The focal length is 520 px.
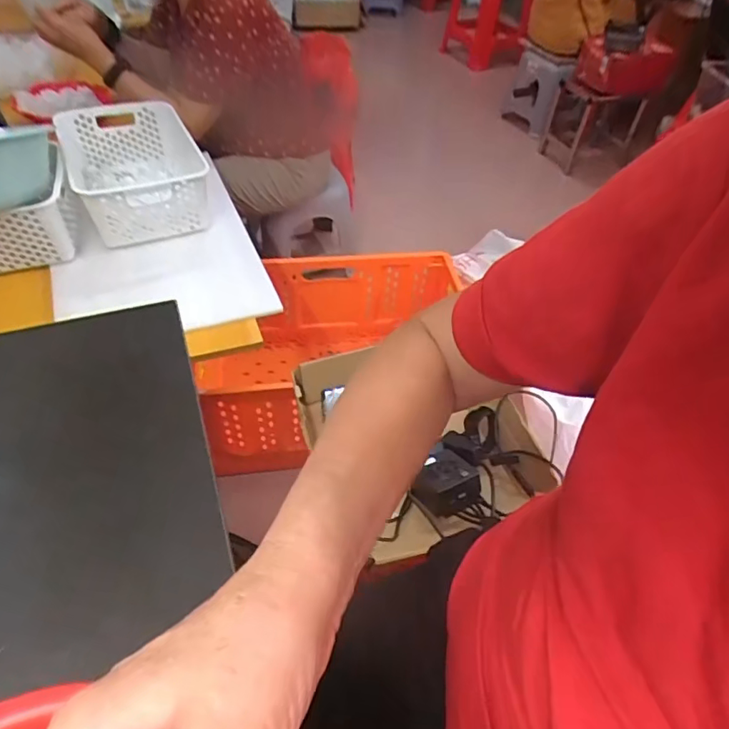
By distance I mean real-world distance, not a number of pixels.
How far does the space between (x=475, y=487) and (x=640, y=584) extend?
18.90 inches

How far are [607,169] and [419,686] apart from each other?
2.355m

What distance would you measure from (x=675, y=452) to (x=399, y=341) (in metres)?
0.160

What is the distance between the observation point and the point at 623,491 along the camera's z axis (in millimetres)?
246

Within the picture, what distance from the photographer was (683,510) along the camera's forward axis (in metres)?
0.221

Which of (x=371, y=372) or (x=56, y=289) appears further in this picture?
(x=56, y=289)

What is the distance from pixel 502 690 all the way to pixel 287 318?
1.139 metres

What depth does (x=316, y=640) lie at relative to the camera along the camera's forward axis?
17.2 cm

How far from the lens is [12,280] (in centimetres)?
80.7

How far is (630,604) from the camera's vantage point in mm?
245

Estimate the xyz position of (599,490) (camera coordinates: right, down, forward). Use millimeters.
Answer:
(118, 63, 258)

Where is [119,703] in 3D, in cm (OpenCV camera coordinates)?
(-7.2, 9.9, 15.1)

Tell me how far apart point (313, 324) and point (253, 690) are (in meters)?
1.263

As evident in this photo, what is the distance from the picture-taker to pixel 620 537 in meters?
0.249

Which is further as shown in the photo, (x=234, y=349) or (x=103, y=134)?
(x=103, y=134)

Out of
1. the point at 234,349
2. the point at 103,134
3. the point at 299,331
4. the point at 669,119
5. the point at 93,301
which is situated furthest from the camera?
the point at 669,119

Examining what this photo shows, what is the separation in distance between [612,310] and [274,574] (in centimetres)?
18.9

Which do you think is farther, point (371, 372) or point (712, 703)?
point (371, 372)

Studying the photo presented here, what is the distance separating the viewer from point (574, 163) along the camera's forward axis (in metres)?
2.162

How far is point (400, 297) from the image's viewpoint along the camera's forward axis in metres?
1.365

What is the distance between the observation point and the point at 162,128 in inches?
39.51

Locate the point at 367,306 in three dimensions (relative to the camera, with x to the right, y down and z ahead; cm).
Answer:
(0.9, -15.3, 137.1)

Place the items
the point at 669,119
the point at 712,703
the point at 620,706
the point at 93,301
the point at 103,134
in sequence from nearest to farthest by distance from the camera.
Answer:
the point at 712,703 → the point at 620,706 → the point at 93,301 → the point at 103,134 → the point at 669,119
